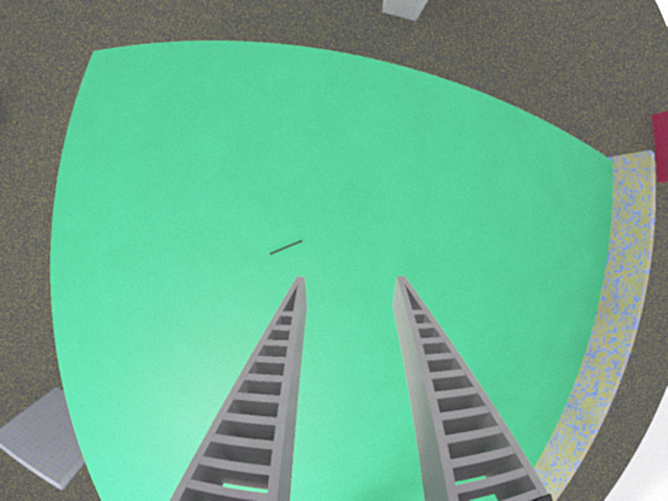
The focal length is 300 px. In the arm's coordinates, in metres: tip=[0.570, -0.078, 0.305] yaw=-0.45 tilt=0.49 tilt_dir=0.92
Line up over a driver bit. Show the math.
Driver bit: pixel (285, 247)
Where the gripper would land: (320, 247)
Error right in the image ≈ -0.046 m
Error up in the image ≈ 0.000 m
Image right, in the arm's axes = (cos(yaw), sin(yaw)) = (cos(-0.45), sin(-0.45)) = (0.900, -0.435)
Image up, in the arm's axes = (-sin(yaw), cos(yaw)) = (0.435, 0.900)
Move = error right * image right + error up * image up = -0.046 * (0.900, -0.435) + 0.000 * (0.435, 0.900) = (-0.041, 0.020) m
New position = tip + move = (0.570, -0.078) + (-0.041, 0.020) = (0.529, -0.058) m
Length of the move = sqrt((-0.041)^2 + 0.020^2) = 0.046 m
Already lined up (within 0.02 m)? 0.046 >= 0.02, so no
